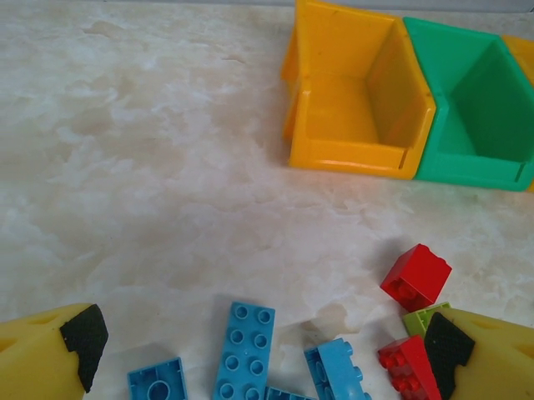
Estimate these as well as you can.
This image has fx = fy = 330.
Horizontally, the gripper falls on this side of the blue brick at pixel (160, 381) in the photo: right
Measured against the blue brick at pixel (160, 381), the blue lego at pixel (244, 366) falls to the right in the image.
